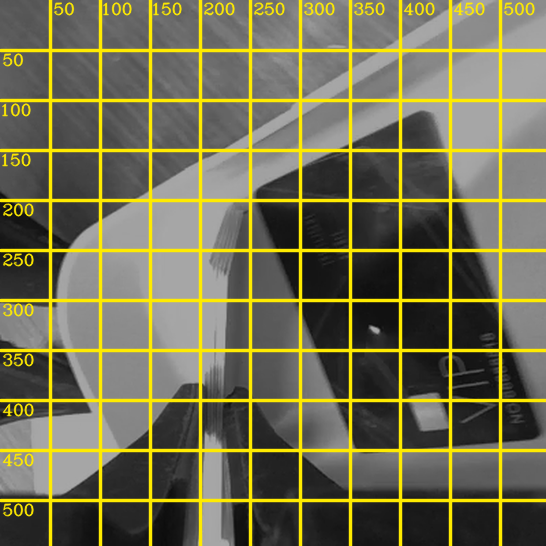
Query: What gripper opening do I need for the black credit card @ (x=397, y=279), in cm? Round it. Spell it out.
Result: Five centimetres.
